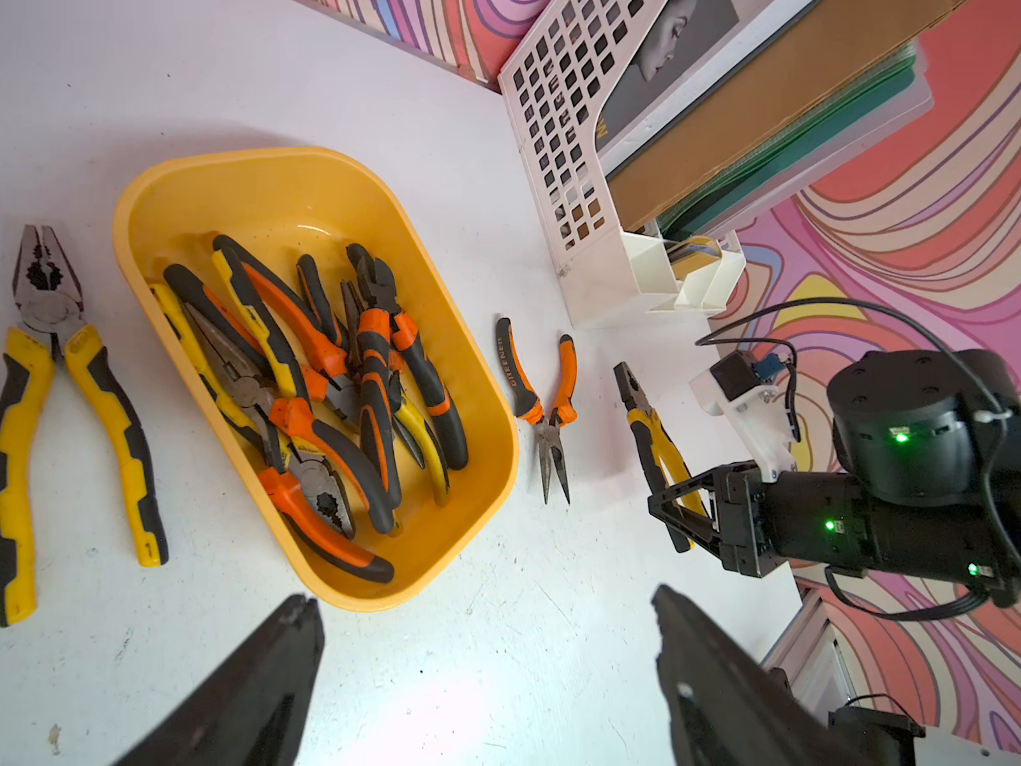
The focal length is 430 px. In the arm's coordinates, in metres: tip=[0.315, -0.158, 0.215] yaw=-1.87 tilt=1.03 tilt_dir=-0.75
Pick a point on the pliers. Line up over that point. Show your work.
Pliers: pixel (53, 336)
Where the gripper would land: (275, 595)
Gap right in the image ≈ -0.125 m
Gap up in the image ≈ 0.111 m
Image right, in the arm's axes = (cos(yaw), sin(yaw)) = (cos(-1.87), sin(-1.87)) = (-0.295, -0.956)
Image up, in the arm's axes = (-sin(yaw), cos(yaw)) = (0.956, -0.295)
Move = gap right × image right + gap up × image up = -0.125 × (-0.295, -0.956) + 0.111 × (0.956, -0.295) = (0.143, 0.087) m
Goal = tip + move = (0.315, -0.158) + (0.143, 0.087) = (0.458, -0.071) m
Distance to move = √(0.143² + 0.087²) = 0.167 m
Lined up before the move (within 0.02 m)? 0.167 ≥ 0.02, so no
